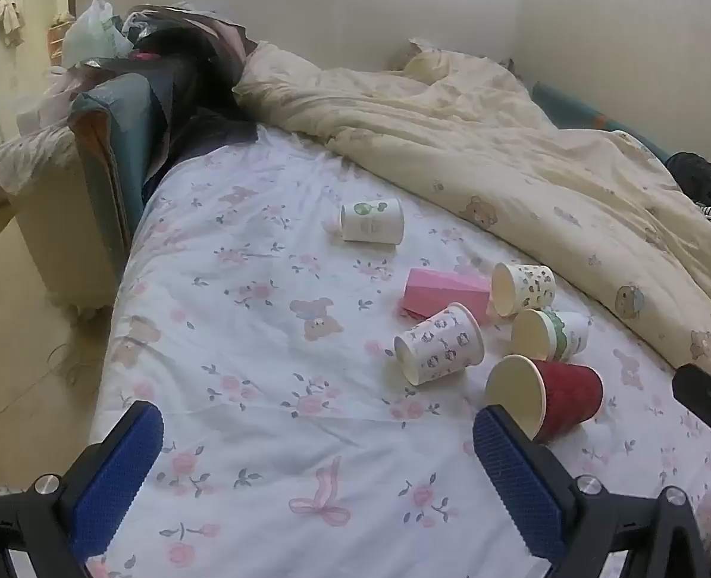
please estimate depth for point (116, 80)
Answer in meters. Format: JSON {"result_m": 0.420}
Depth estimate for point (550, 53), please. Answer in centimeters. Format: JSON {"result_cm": 122.9}
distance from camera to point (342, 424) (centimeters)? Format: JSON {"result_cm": 30.8}
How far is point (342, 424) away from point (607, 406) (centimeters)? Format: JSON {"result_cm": 32.4}
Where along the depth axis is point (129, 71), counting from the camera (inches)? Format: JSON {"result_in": 19.3}
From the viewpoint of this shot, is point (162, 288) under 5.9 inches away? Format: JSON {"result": false}
